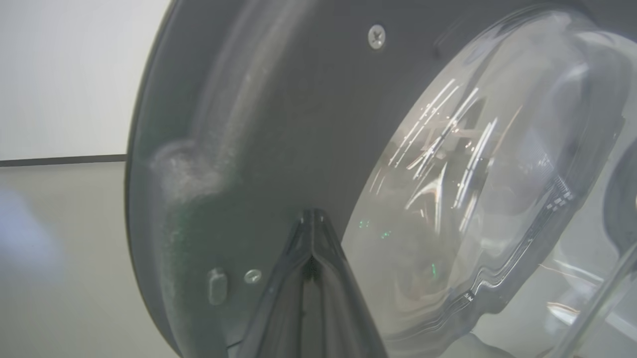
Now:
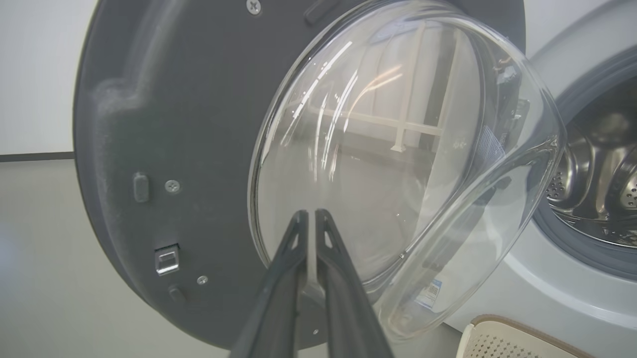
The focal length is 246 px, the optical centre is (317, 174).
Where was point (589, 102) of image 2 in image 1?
out of view
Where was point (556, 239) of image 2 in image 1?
out of view
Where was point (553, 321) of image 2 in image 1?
out of view
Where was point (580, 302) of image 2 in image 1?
out of view
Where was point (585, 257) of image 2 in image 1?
out of view
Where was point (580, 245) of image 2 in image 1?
out of view
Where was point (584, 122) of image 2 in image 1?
out of view
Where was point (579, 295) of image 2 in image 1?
out of view
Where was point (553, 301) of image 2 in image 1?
out of view
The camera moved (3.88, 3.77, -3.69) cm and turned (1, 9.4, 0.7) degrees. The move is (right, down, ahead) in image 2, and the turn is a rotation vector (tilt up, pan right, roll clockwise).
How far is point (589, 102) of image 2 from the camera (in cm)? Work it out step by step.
Same point in image 1: out of view, so can't triangulate
Depth by eye ≈ 28.5 cm
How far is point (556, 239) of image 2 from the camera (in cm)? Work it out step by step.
Same point in image 1: out of view, so can't triangulate
Depth by eye ≈ 36.5 cm
